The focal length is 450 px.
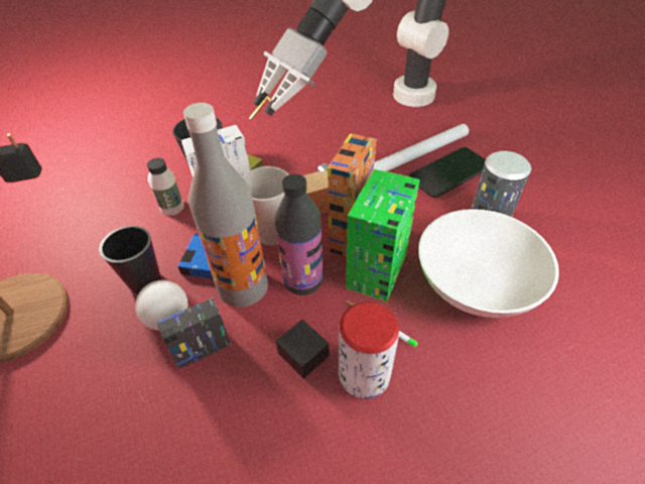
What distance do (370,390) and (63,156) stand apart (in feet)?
2.560

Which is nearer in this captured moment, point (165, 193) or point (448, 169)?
point (165, 193)

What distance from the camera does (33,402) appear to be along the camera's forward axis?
56.8 centimetres

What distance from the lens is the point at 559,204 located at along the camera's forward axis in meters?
0.790

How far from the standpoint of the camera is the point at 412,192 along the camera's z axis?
23.20 inches

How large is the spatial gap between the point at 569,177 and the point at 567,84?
364mm

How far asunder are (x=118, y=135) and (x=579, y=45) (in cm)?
118.8

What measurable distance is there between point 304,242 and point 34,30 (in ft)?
4.256

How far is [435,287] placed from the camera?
607mm

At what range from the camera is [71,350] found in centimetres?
61.7

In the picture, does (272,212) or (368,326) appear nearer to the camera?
(368,326)

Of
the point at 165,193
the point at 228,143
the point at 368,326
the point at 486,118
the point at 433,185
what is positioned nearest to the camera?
the point at 368,326

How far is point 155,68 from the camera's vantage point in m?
1.168

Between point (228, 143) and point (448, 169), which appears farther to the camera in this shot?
point (448, 169)

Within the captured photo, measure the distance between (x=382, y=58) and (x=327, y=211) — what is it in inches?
23.39

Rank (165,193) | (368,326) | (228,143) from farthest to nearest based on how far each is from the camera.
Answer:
(165,193) > (228,143) > (368,326)

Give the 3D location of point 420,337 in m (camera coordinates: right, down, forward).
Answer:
(0.135, 0.131, 0.618)

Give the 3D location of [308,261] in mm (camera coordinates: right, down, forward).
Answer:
(-19, 27, 617)

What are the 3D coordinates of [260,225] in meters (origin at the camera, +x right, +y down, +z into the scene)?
(-0.097, -0.026, 0.700)

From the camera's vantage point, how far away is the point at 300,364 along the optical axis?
55.7 centimetres

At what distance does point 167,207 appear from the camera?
2.554 feet

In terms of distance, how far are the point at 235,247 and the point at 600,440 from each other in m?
0.489

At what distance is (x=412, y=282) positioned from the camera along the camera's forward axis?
682 mm
